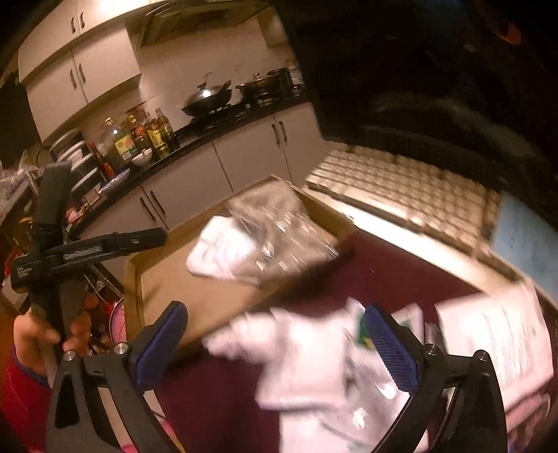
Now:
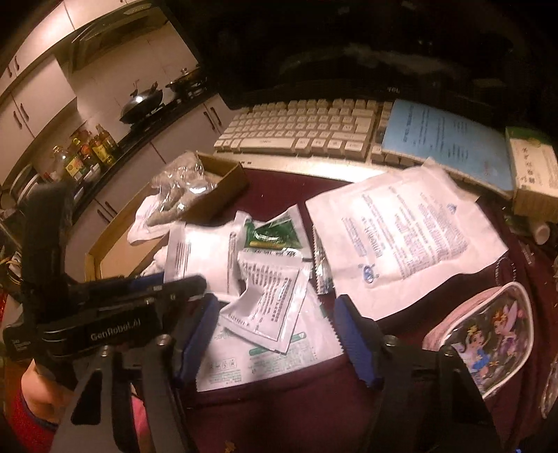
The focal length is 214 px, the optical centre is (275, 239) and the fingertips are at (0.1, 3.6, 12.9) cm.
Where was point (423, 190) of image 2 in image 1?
[523, 316]
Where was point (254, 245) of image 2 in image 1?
[364, 342]
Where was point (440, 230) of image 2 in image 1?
[524, 356]
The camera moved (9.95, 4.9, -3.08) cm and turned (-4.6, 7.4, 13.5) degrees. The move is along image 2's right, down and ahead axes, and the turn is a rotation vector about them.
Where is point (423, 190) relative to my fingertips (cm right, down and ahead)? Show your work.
Same point in image 1: (523, 316)
Lens distortion: too large to triangulate
Depth ~ 14.0 cm
Right of the camera ~ 12.0 cm
Down from the camera ~ -4.0 cm
From the fingertips = (right, down, depth) - fingertips = (12.0, -4.0, 14.0) - (0.1, 3.6, 12.9) = (11.9, -7.6, 1.1) cm
Would closing now pinch that exact spot? no
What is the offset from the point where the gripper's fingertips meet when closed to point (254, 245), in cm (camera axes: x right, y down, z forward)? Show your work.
Same point in image 1: (364, 342)
Lens distortion: too large to triangulate
Depth ~ 20.0 cm
Right of the camera = (x - centre x) * depth / focal length = (254 - 275) * 20.0 / 214 = -2.0 cm
Down from the camera = (y - centre y) * depth / focal length = (245 - 239) * 20.0 / 214 = 0.6 cm
From the fingertips = (right, down, depth) - fingertips = (-2.0, 0.6, 20.0) - (0.1, 3.6, 12.9) = (-2.1, -3.0, 7.1) cm
Would closing now pinch that exact spot? no
